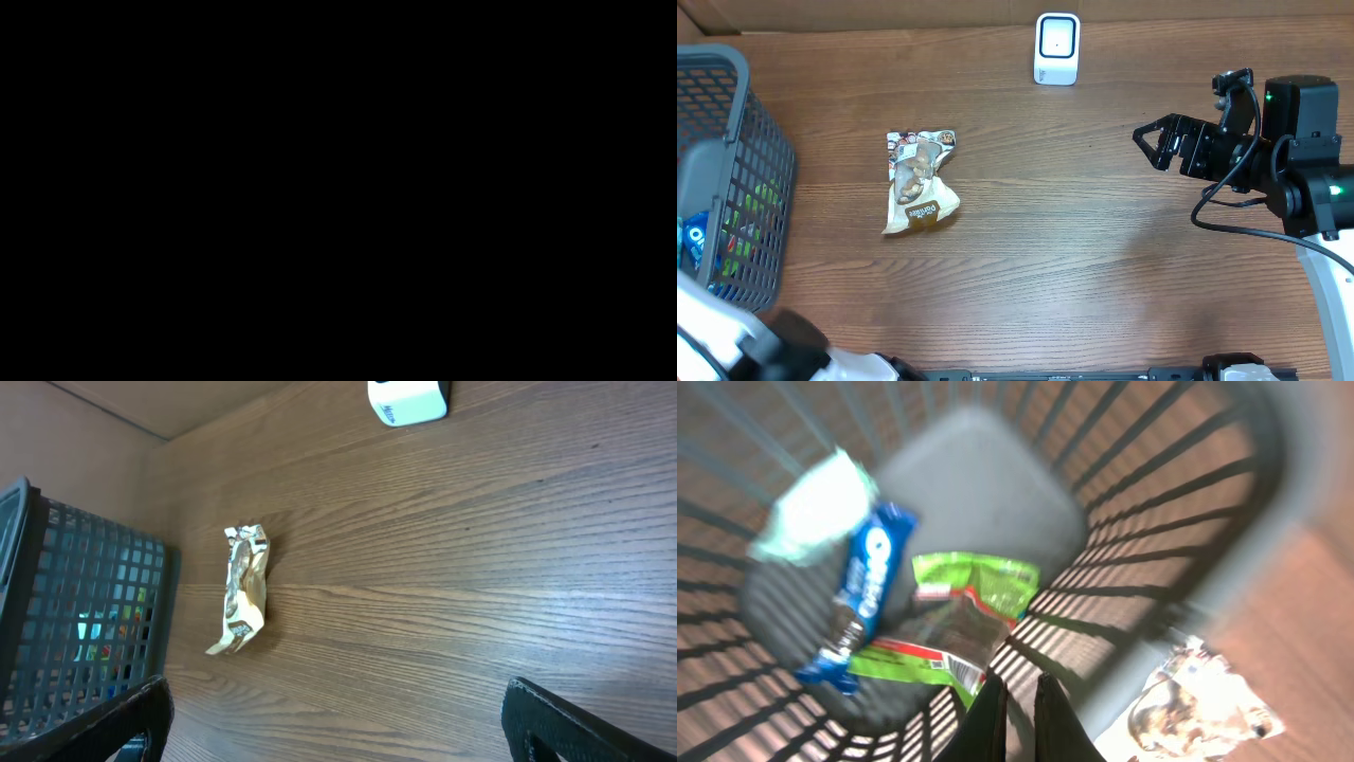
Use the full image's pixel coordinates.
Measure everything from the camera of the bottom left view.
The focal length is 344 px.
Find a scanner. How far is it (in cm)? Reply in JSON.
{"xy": [407, 400], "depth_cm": 40.4}
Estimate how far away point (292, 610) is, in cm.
51.5
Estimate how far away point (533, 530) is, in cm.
33.9
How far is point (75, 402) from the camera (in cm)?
85.6
